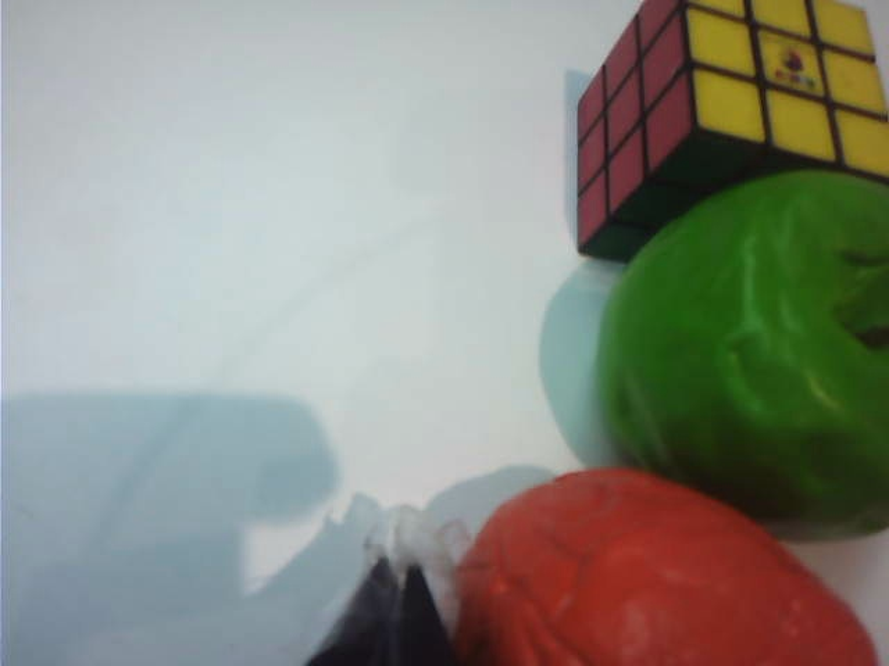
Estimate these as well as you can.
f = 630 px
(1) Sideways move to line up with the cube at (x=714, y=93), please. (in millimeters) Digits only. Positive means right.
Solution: 66
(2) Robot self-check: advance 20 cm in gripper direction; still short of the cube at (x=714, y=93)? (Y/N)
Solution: N
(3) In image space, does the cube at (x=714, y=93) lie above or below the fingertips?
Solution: above
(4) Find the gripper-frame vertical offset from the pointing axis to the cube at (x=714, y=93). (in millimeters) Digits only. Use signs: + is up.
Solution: 58
